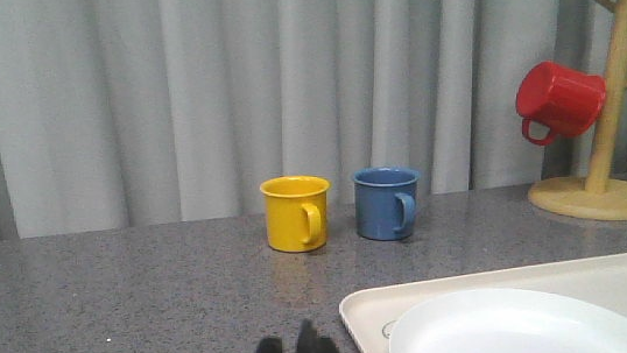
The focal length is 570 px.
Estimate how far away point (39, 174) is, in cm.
69.2
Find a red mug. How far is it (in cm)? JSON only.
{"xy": [561, 98], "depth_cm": 65.7}
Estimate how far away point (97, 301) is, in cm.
54.3
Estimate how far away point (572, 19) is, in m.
0.77
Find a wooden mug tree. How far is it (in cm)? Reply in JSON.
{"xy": [597, 197], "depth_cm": 72.4}
